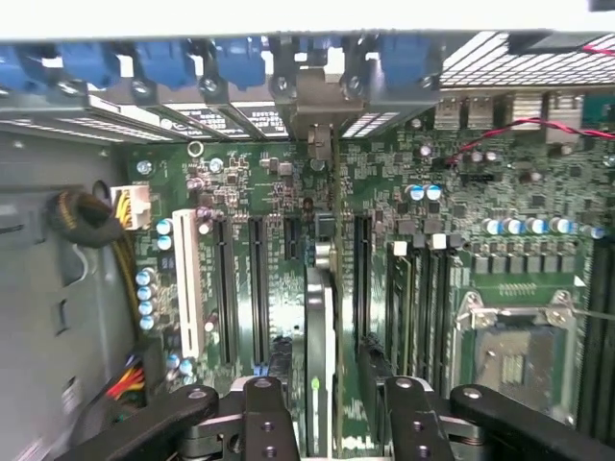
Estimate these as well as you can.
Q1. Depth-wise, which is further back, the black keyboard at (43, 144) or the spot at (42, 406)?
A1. not found

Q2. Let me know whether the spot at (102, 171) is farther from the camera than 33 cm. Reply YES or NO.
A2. NO

